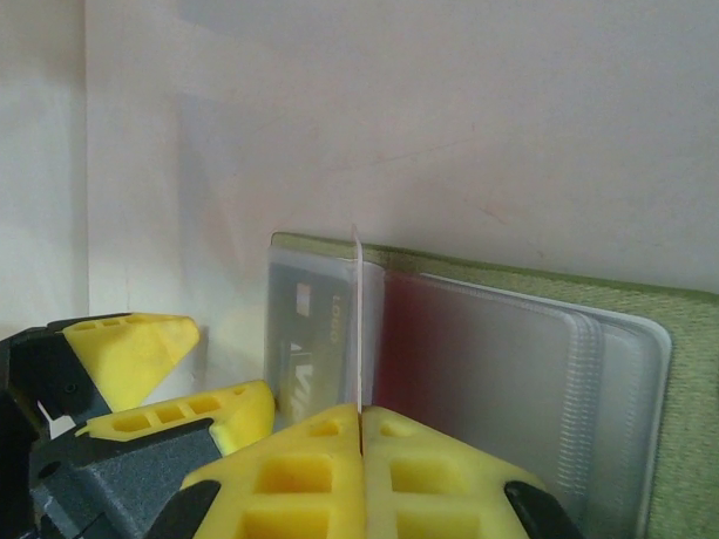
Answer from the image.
Relative to the spot at pixel (374,174), how far back does the spot at pixel (160,128) sit? [mm] No need to be exact. Leave out the unit. 180
Tell me the distance from the camera to the spot at pixel (128,99). [mm] No need to be exact. Leave out the unit. 400
Could you work out the distance between the spot at pixel (103,170) and the spot at pixel (128,99)? [mm] No need to be exact. Leave out the unit. 121
For this image, determine the depth of the spot at pixel (103,170). [mm] No need to be exact. Leave out the unit. 488
What's the distance from my viewpoint to the spot at pixel (689,520)? [mm] No need to be exact. Leave out the unit. 83
How much distance separates the camera from the spot at pixel (270,217)? [mm] No need to be exact. Leave out the unit. 202
